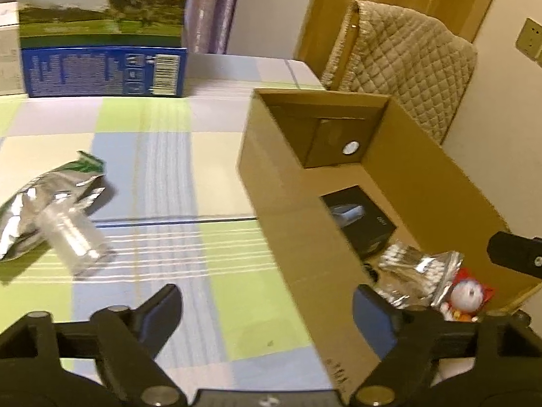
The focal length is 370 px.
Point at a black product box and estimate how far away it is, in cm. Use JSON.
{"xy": [367, 228], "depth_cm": 41.5}
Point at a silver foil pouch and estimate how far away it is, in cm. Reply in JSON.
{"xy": [9, 233], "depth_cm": 31.0}
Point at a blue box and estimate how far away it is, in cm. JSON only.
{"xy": [53, 70], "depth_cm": 49.2}
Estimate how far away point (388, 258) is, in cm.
41.4
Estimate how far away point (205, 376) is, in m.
0.30
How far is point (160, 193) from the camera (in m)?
0.44
